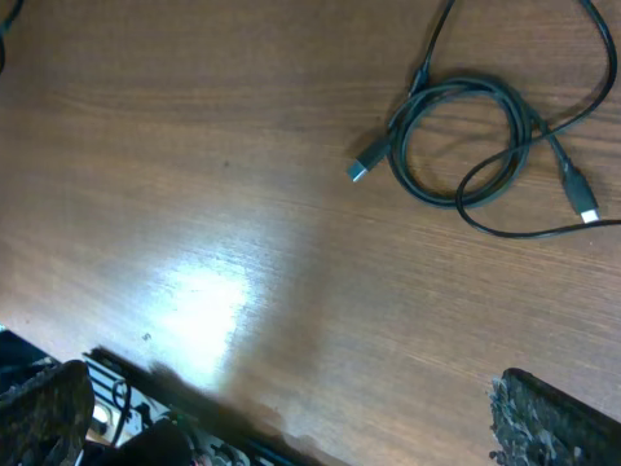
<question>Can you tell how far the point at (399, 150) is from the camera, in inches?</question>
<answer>12.1 in</answer>
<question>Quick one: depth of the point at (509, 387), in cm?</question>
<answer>9.1 cm</answer>
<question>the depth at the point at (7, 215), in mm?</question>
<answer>645 mm</answer>
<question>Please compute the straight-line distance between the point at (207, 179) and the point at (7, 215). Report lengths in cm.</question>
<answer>44.2 cm</answer>
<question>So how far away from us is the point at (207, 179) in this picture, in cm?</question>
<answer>41.7 cm</answer>
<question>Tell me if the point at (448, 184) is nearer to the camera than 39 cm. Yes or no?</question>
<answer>Yes</answer>
